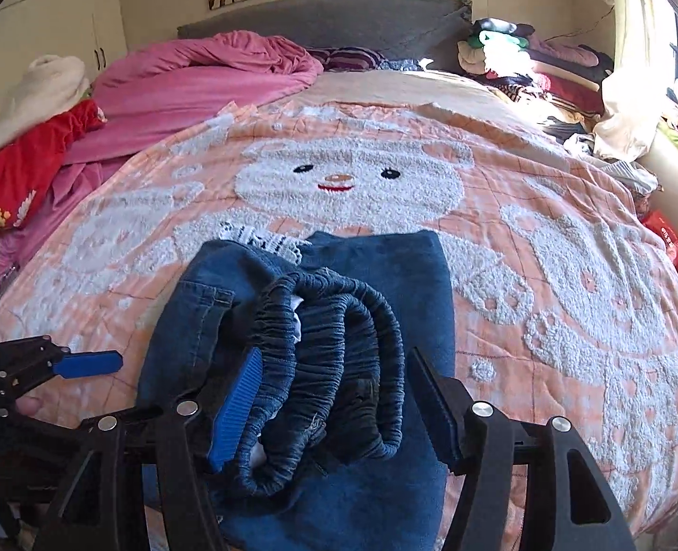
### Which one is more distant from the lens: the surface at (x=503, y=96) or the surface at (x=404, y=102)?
the surface at (x=503, y=96)

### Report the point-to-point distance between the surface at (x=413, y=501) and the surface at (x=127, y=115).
80.8 cm

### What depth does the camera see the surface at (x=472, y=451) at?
6.0 cm

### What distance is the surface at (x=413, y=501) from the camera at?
10.4 cm

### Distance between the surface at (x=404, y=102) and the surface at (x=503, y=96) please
91.5 cm

